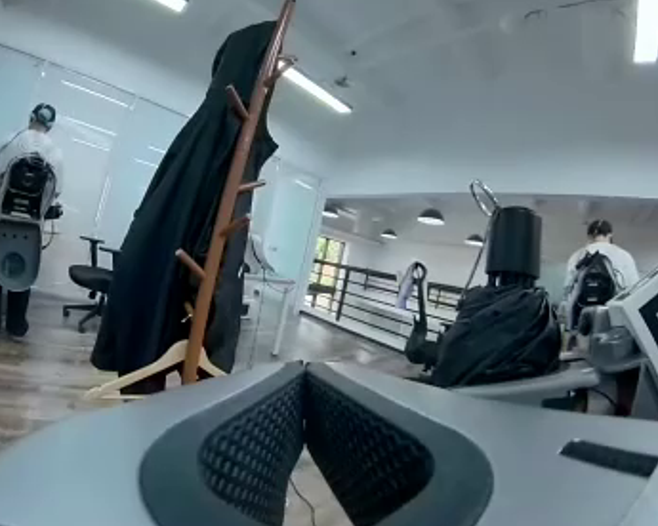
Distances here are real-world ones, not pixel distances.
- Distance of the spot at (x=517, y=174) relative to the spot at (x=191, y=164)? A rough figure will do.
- 13 feet
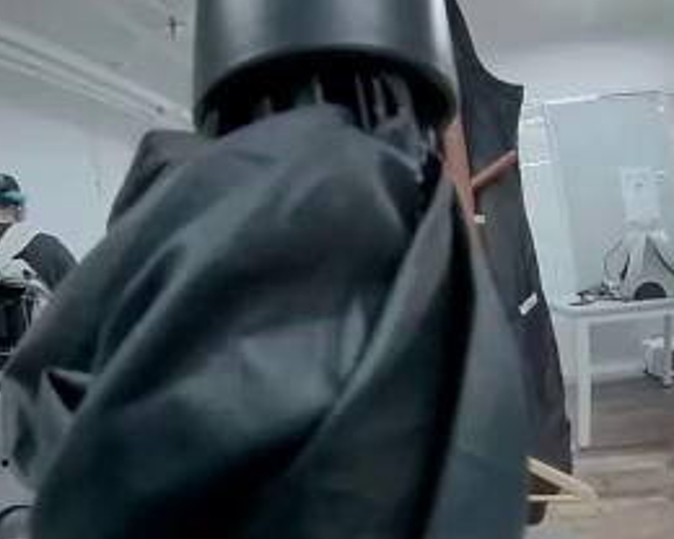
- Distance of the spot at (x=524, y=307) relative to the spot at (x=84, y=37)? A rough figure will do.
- 12 feet
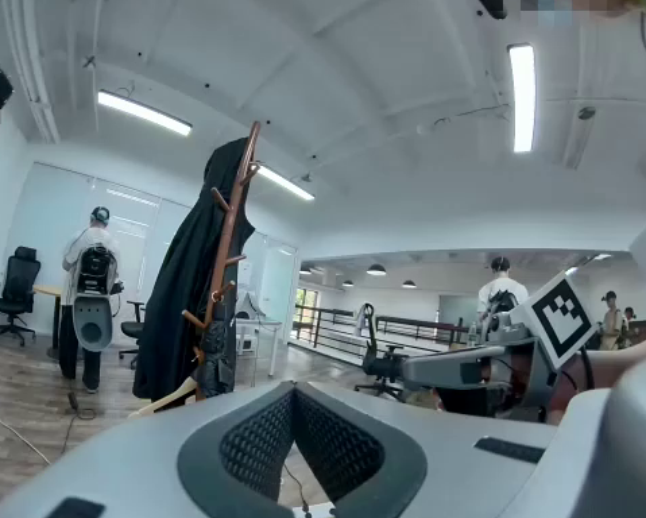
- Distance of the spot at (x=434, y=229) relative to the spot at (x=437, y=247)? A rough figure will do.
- 1 foot
